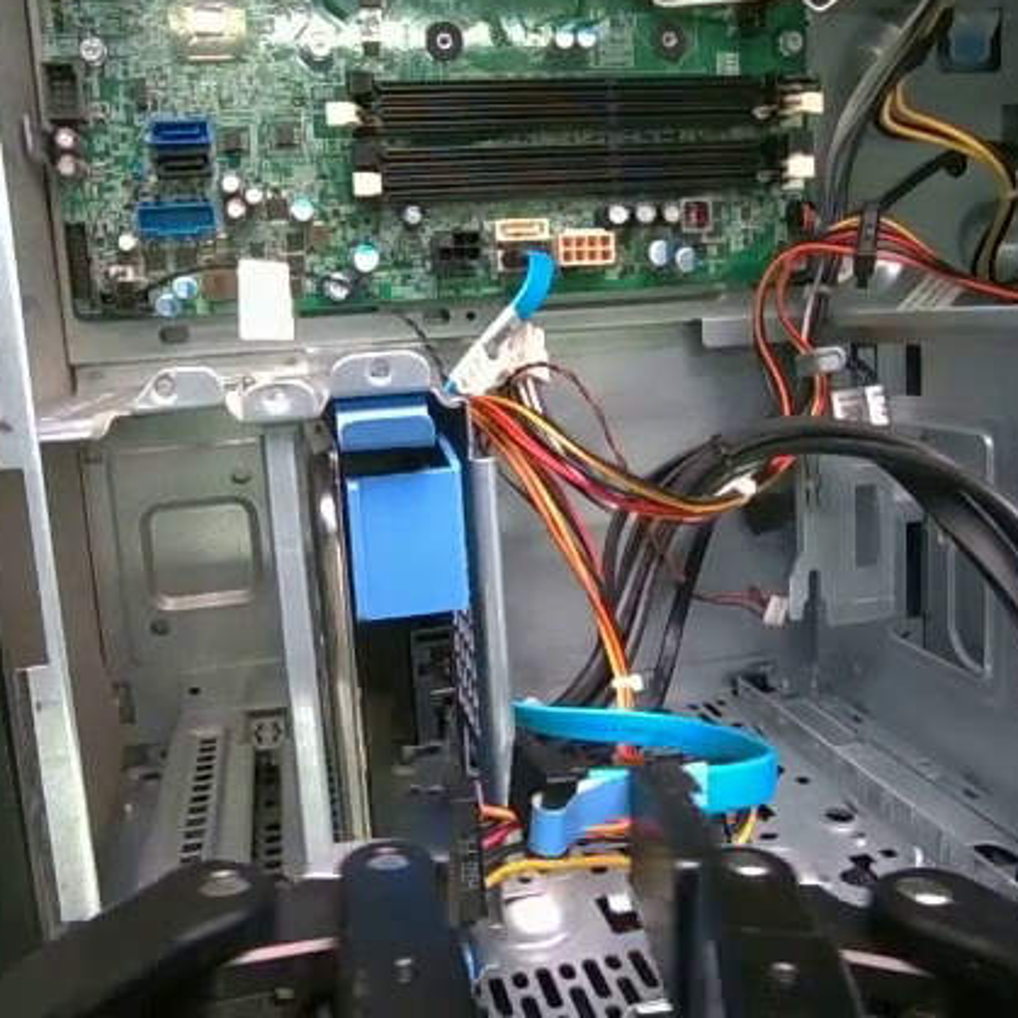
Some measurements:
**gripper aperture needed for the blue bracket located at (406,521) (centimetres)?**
2.1 cm

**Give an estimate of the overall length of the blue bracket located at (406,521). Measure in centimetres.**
4.0 cm

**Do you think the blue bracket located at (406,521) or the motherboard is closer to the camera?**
The blue bracket

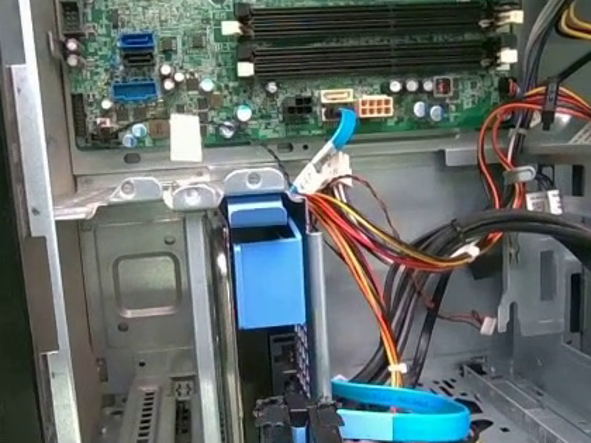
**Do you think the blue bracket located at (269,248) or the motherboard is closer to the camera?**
The blue bracket

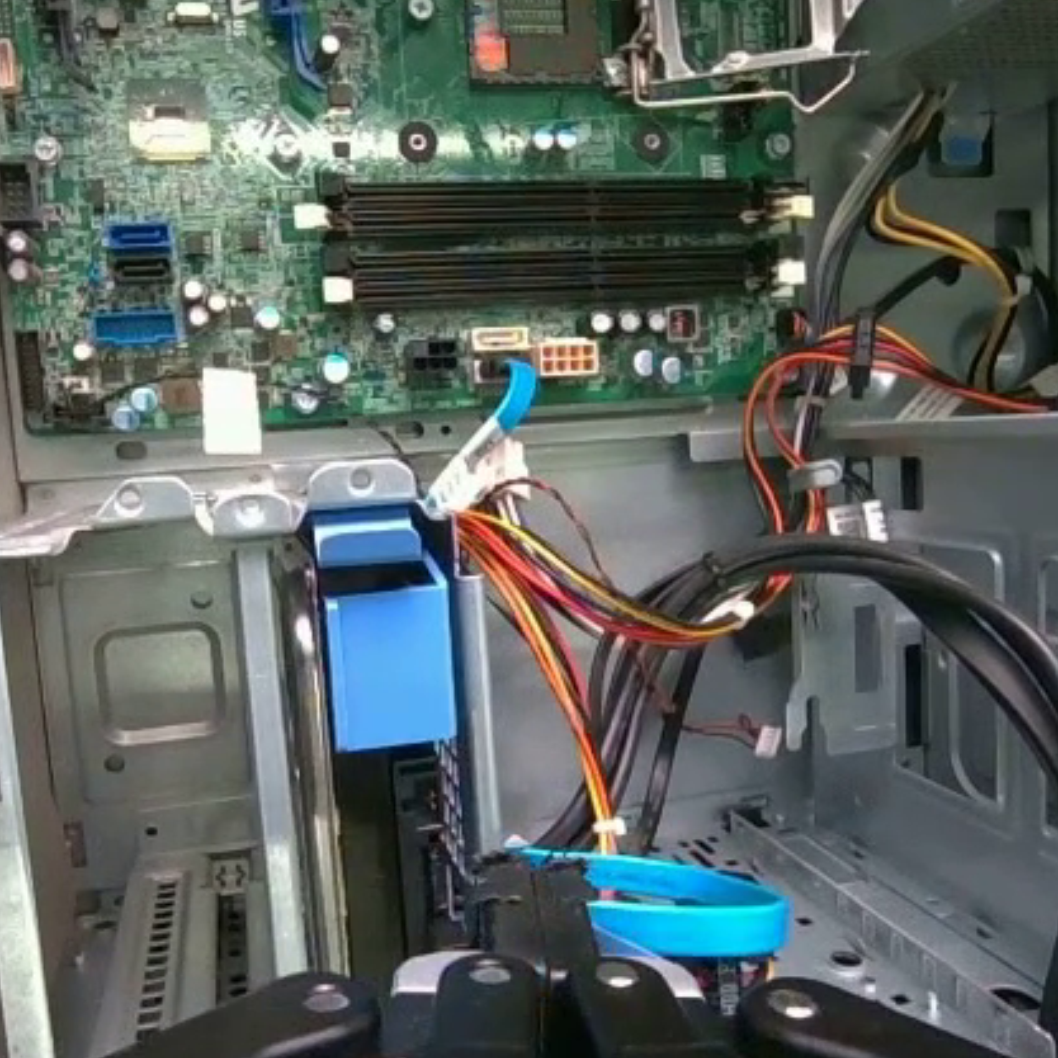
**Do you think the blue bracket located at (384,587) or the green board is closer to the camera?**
The blue bracket

